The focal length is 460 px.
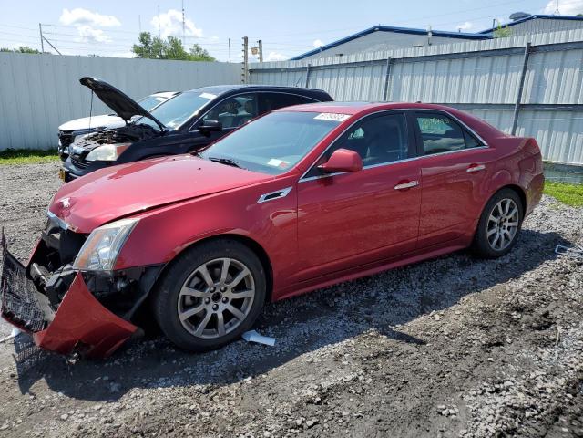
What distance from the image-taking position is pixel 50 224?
3426 millimetres

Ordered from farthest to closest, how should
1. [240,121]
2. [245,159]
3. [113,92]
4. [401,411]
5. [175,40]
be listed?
[175,40], [240,121], [113,92], [245,159], [401,411]

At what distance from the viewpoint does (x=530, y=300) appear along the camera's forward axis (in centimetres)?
393

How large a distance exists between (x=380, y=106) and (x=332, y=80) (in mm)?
8960

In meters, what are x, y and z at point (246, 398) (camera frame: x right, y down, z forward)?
(-0.27, 1.06, 2.69)

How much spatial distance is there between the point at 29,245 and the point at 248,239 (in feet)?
10.9

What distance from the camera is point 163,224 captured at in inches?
113

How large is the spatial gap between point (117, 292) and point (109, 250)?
0.28 m

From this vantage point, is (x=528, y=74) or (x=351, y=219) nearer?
(x=351, y=219)

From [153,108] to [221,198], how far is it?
525 cm

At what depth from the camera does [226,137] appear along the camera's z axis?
14.8ft

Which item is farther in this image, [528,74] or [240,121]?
[528,74]

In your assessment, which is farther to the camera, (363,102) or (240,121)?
(240,121)

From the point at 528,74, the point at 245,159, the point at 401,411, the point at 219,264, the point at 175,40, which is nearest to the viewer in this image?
the point at 401,411

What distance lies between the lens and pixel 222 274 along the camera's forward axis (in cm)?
308

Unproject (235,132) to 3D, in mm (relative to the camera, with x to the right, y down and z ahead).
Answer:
(-557, -857, 4531)

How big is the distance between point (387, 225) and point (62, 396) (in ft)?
8.67

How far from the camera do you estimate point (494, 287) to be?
164 inches

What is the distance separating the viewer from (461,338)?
335 cm

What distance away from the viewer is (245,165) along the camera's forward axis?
3693mm

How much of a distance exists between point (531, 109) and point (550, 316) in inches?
243

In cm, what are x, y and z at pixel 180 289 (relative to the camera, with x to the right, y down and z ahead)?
(-71, 45, 293)

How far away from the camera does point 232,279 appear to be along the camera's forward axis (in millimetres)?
3148
